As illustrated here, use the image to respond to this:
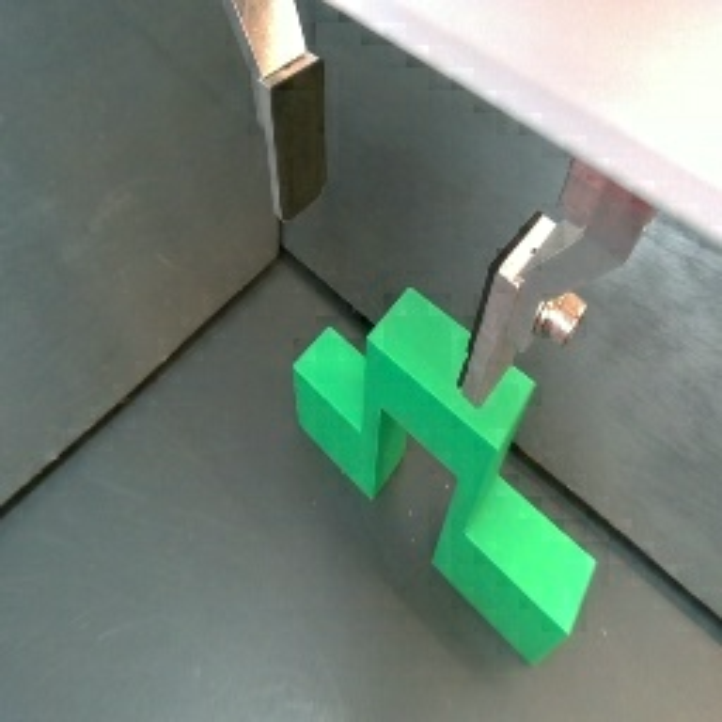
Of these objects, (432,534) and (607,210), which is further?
(432,534)

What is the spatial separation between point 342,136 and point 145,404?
19.5 cm

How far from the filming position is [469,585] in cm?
22.1

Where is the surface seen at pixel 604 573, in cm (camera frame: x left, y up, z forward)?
(-13.7, -8.6, 23.8)

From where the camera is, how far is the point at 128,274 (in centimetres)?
27.9

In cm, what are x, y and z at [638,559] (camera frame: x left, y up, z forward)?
(-15.9, -8.1, 24.2)

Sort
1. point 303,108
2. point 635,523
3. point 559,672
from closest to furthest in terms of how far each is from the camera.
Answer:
point 303,108 < point 559,672 < point 635,523

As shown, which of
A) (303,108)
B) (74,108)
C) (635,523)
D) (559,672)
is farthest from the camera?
(74,108)

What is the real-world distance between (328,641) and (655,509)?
0.179m

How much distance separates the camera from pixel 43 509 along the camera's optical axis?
0.248 m

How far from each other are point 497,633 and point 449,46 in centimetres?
21.3

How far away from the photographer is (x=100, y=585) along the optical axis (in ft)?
0.751

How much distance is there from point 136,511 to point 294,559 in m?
0.093

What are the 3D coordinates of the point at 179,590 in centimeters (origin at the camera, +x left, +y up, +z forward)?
(9.0, -8.9, 22.9)

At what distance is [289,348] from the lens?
308 mm

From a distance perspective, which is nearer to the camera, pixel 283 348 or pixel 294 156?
pixel 294 156

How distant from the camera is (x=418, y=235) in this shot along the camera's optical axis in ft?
0.965

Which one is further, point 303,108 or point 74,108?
point 74,108

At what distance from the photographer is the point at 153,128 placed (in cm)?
28.7

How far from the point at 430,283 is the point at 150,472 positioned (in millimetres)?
194

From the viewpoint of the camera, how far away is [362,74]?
0.311 m

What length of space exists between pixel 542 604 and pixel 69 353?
10.70 inches

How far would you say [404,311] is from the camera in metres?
0.188
